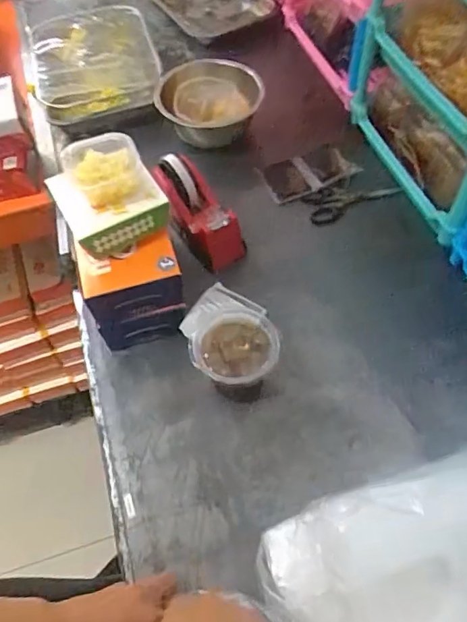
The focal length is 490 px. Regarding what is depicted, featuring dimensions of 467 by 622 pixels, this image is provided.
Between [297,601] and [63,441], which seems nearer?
[297,601]

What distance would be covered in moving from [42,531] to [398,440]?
1263mm

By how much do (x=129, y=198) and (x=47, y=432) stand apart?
44.82 inches

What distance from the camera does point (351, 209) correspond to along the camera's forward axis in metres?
0.757

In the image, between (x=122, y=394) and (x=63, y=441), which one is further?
(x=63, y=441)

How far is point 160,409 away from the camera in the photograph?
586 mm

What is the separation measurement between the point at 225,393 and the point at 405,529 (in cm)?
23.5

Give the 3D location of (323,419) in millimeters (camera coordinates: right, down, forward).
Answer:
(105, 126, 578)

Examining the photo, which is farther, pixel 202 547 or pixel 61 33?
pixel 61 33

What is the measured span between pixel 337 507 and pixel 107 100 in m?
0.735

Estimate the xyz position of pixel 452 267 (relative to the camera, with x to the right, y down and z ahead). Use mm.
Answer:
(295, -59, 667)

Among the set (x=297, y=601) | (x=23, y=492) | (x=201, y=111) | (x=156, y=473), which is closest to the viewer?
(x=297, y=601)

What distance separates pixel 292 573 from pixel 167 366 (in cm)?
26.8

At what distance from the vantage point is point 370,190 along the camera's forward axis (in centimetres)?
76.0

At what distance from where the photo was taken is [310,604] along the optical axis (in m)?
0.463

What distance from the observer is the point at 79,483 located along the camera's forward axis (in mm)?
1489

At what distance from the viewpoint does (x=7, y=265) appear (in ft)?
3.403

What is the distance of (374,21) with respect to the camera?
691 mm

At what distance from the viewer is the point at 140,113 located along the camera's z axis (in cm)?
84.6

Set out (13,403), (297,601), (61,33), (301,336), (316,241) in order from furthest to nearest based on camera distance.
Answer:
(13,403)
(61,33)
(316,241)
(301,336)
(297,601)

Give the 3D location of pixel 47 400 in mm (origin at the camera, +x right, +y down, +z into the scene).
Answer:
(-486, 234, 1294)

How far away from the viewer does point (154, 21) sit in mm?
1075

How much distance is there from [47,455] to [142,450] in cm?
105.2
